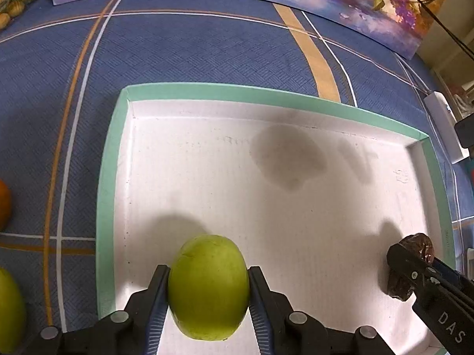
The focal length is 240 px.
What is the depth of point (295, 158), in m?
0.159
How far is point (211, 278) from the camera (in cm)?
9.6
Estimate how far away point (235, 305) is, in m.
0.096
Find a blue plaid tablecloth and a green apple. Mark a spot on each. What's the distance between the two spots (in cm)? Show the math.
Blue plaid tablecloth: at (201, 50), depth ≈ 17.1 cm
Green apple: at (209, 287), depth ≈ 9.5 cm
Gap across the image ≈ 16.5 cm
Depth gap = 17.1 - 9.5 = 7.6 cm
Straight-line distance = sqrt(gap across the image^2 + depth gap^2) = sqrt(16.5^2 + 7.6^2) = 18.2 cm
